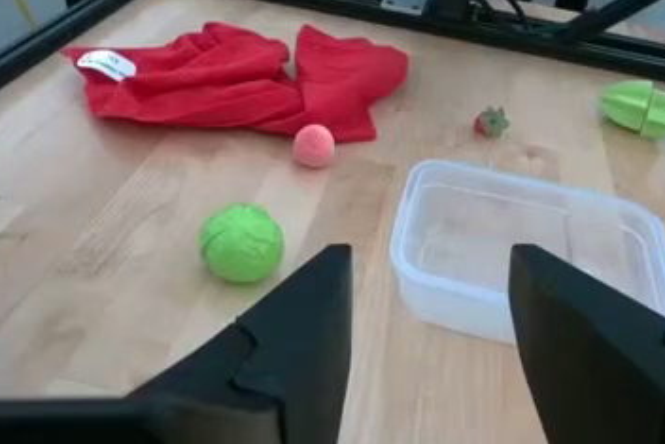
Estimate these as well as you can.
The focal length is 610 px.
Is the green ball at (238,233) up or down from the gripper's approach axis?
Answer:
Down.
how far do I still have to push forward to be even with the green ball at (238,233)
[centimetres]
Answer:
24.0 cm.
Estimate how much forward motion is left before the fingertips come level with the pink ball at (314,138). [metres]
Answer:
0.368 m.
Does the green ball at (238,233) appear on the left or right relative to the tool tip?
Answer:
Left.
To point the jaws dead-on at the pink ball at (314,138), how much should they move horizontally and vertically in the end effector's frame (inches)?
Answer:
Left by 2.5 in; down by 3.4 in.
